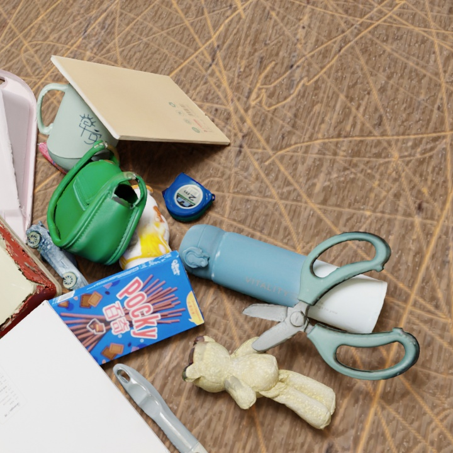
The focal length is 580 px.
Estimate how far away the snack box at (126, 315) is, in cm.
63.6
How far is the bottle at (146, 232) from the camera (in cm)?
68.4
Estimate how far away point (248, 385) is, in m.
0.562
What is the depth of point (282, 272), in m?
0.600
